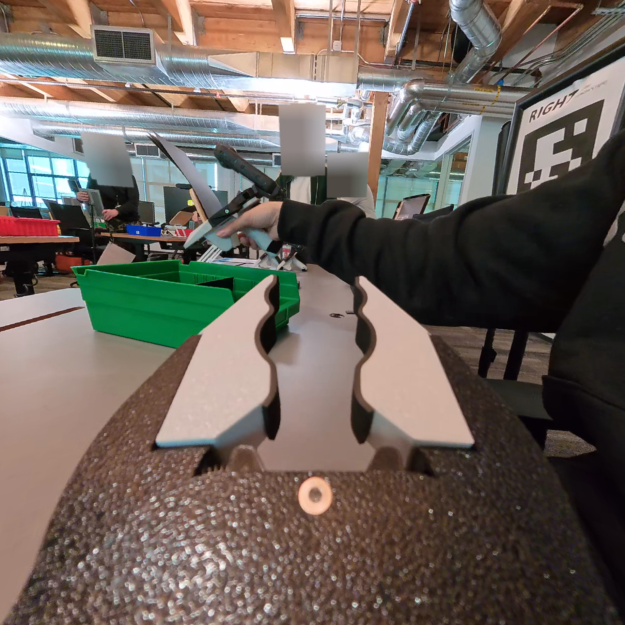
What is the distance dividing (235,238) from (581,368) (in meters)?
0.502

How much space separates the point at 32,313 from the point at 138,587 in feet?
2.255

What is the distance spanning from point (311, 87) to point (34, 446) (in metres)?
4.048

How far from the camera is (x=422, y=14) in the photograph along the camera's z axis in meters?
3.040

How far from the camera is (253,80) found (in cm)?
315.9

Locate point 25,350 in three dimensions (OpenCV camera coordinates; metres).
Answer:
(-0.381, 0.050, 0.374)

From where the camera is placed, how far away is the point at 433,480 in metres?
0.053

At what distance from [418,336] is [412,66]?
14.218 feet

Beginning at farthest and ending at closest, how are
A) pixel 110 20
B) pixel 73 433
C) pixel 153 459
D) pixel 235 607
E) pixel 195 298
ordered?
pixel 110 20
pixel 195 298
pixel 73 433
pixel 153 459
pixel 235 607

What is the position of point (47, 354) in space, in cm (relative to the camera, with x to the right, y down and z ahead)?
(-34.7, 5.4, 36.8)

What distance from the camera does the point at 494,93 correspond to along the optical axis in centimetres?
282.2

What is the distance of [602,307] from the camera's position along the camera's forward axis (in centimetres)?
22.3

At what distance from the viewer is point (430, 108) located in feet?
10.290

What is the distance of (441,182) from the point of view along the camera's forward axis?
463.9 cm

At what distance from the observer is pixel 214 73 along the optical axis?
311.9 cm

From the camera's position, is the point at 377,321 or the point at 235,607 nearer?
the point at 235,607

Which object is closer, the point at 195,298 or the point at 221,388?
the point at 221,388

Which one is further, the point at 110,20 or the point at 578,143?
the point at 110,20

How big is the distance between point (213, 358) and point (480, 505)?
74 millimetres

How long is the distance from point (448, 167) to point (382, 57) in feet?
6.381

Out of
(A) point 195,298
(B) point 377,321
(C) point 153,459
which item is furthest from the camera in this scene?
(A) point 195,298

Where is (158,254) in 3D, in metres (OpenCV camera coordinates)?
(-2.234, -0.851, 4.032)

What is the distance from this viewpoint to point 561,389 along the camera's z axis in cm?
24.2
